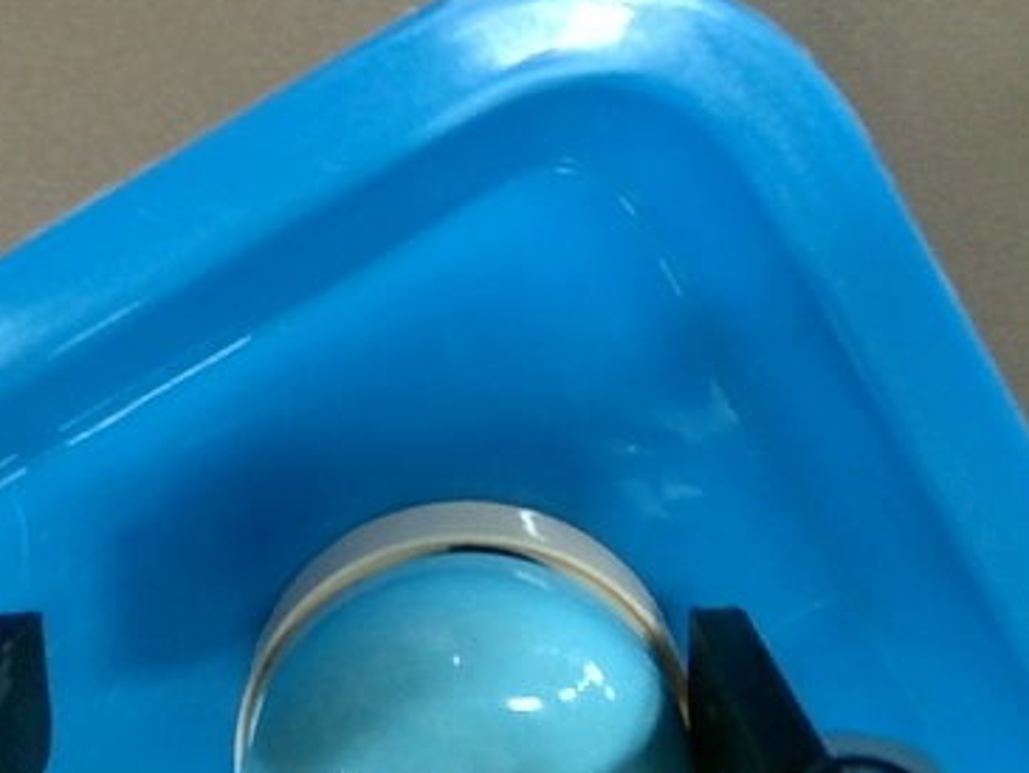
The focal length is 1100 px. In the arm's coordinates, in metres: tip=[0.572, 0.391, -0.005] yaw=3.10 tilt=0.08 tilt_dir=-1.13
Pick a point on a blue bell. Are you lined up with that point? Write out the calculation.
Blue bell: pixel (475, 723)
Spot straight below the gripper: (365, 630)
Offset right in the picture ~ 0.016 m
Offset up in the picture ~ 0.006 m (as if seen from straight overhead; perspective puts the point's pixel below the landing spot)
Picture right, in the arm's axes = (cos(yaw), sin(yaw)) = (cos(3.10), sin(3.10)) = (-0.999, 0.042)
Picture up, in the arm's axes = (-sin(yaw), cos(yaw)) = (-0.042, -0.999)
Move = offset right * picture right + offset up * picture up = 0.016 * (-0.999, 0.042) + 0.006 * (-0.042, -0.999) = (-0.016, -0.005) m
New position = tip + move = (0.572, 0.391) + (-0.016, -0.005) = (0.556, 0.386) m
Length of the move = sqrt((-0.016)**2 + (-0.005)**2) = 0.017 m
Lined up (within 0.02 m)? 0.017 < 0.02, so yes
